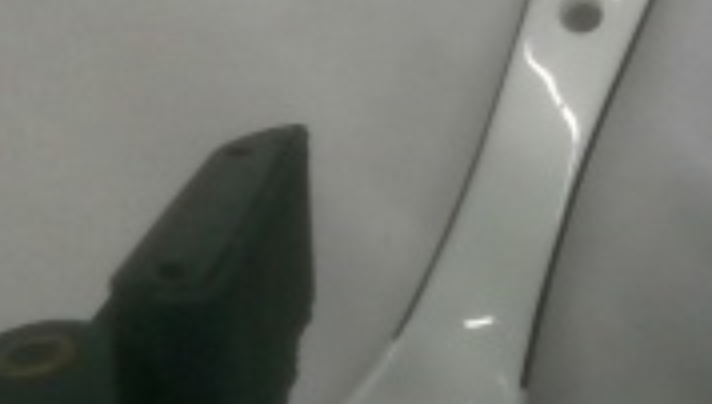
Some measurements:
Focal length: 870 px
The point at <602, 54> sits 120 mm from the camera.
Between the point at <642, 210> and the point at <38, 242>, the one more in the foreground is the point at <642, 210>.
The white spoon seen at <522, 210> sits 120 mm from the camera.
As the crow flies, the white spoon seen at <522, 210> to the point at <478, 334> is 18 mm.
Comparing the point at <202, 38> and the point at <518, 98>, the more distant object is the point at <202, 38>.
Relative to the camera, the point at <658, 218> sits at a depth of 123 mm.
